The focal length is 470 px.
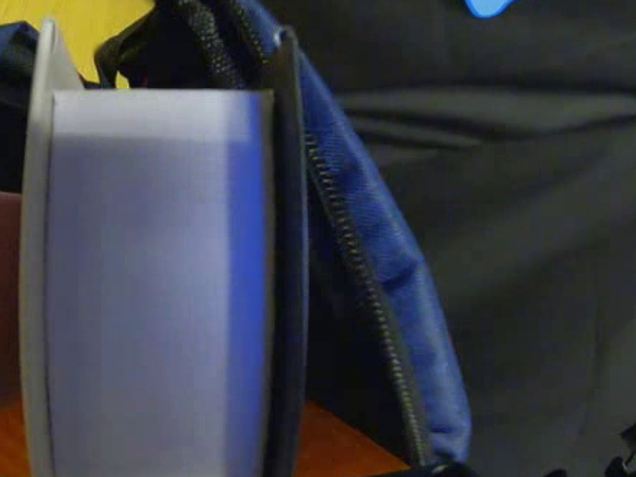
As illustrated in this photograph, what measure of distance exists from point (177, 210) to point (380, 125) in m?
0.741

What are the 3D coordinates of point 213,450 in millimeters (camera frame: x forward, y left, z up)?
(67, 14, -39)

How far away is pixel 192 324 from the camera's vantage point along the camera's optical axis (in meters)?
0.066

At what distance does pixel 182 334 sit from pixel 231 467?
2.9 cm

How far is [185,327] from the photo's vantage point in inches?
2.58

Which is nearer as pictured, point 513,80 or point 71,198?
point 71,198

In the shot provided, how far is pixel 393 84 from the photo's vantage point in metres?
0.649

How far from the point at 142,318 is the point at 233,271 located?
0.052 ft

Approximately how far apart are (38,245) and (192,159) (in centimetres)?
2.7

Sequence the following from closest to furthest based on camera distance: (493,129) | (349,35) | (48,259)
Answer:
1. (48,259)
2. (349,35)
3. (493,129)

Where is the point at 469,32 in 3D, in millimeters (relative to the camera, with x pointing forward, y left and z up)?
(514, -210, 276)

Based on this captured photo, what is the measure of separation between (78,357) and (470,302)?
72.3 cm

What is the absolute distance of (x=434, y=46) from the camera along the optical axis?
0.549 m

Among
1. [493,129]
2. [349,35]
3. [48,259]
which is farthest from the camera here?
[493,129]

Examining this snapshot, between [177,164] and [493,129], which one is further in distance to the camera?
[493,129]

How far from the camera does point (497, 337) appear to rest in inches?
31.31

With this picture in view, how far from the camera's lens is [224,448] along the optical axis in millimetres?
68

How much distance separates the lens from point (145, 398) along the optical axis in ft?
0.209

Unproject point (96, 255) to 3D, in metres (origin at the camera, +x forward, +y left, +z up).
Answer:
(0.061, 0.032, -0.003)

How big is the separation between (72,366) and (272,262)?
3.5cm

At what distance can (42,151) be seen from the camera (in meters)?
0.058

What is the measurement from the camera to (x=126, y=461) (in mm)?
63
